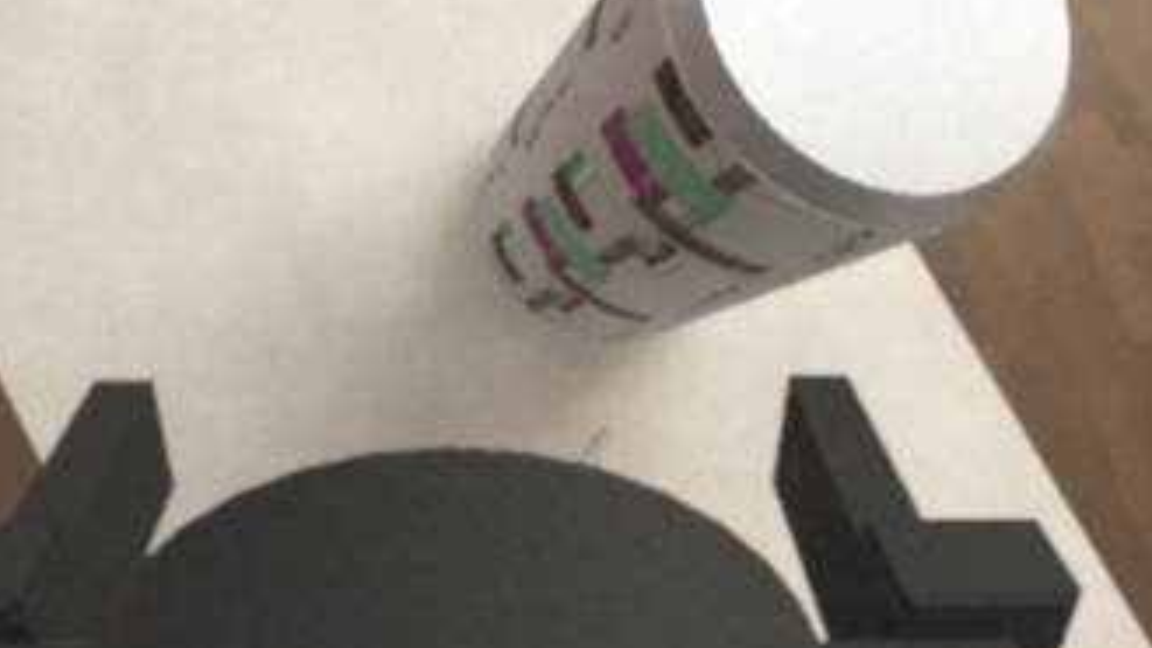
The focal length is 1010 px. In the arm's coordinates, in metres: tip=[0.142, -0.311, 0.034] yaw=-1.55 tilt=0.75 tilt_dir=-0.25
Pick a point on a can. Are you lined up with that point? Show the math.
Can: pixel (782, 78)
Spot straight below the gripper: (386, 450)
Error right in the image ≈ 0.036 m
Error up in the image ≈ 0.044 m
Image right, in the arm's axes = (cos(yaw), sin(yaw)) = (cos(-1.55), sin(-1.55)) = (0.021, -1.000)
Image up, in the arm's axes = (-sin(yaw), cos(yaw)) = (1.000, 0.021)
Move = error right × image right + error up × image up = 0.036 × (0.021, -1.000) + 0.044 × (1.000, 0.021) = (0.045, -0.035) m
New position = tip + move = (0.142, -0.311) + (0.045, -0.035) = (0.187, -0.346) m
Distance to move = √(0.045² + (-0.035)²) = 0.057 m
Lined up (within 0.02 m)? 0.057 ≥ 0.02, so no
